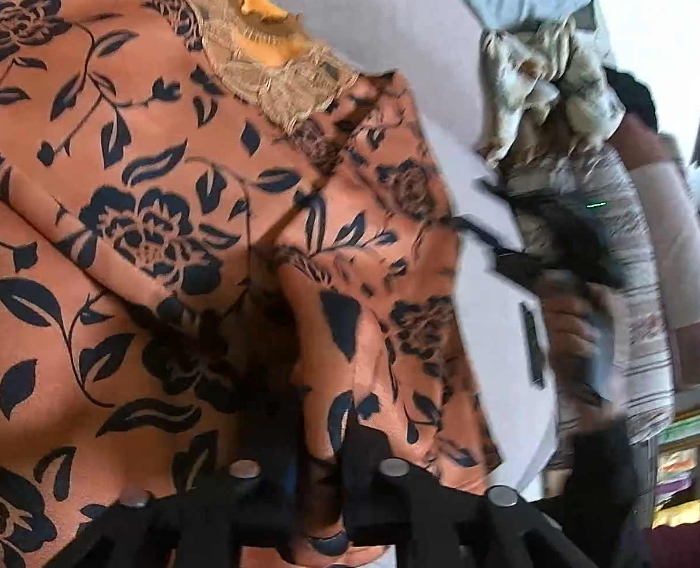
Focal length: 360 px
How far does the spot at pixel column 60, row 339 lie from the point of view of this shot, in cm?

9.9 cm.

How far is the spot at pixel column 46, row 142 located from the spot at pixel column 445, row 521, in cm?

20.3 cm.

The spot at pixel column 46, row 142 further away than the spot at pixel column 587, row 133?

No.

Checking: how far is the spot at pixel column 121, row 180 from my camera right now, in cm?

13.8 cm.

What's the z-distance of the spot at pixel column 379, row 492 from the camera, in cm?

7.3 cm.

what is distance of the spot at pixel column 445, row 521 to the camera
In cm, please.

6.0 cm.

